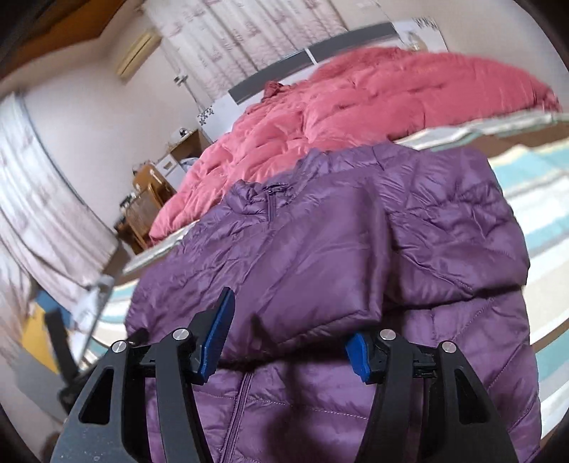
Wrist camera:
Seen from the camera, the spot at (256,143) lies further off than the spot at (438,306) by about 54.6 cm.
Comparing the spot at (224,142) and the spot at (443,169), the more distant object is the spot at (224,142).
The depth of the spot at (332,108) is 54.5 cm.
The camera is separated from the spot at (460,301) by 10.6 cm.
